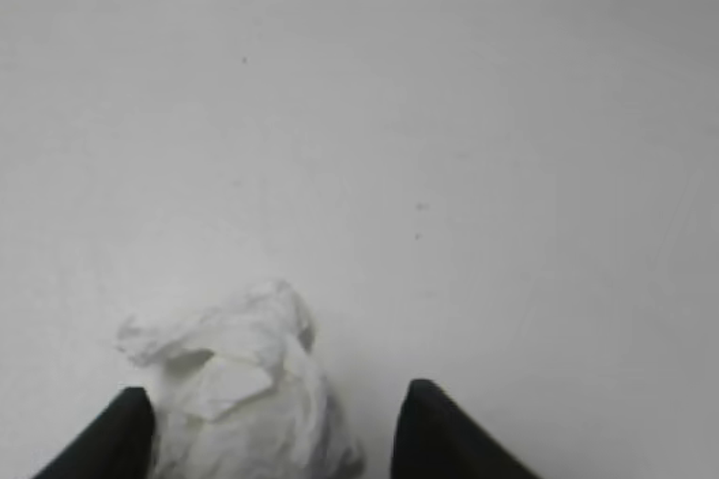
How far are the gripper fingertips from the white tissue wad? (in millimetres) 26
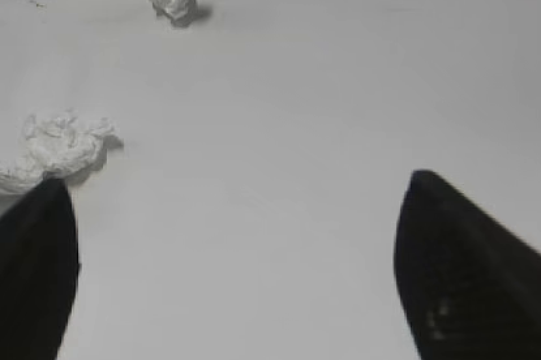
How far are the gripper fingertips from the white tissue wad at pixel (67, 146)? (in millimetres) 264
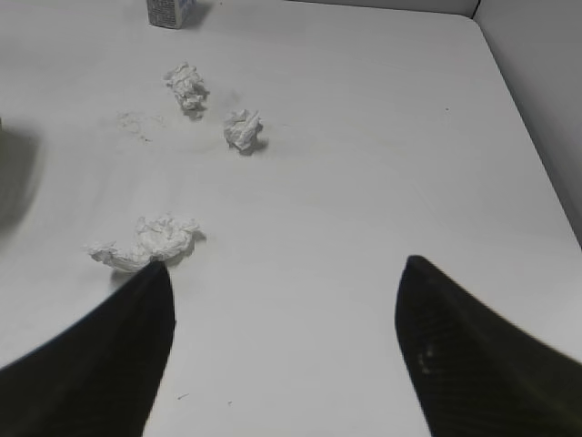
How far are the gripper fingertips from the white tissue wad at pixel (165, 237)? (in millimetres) 264
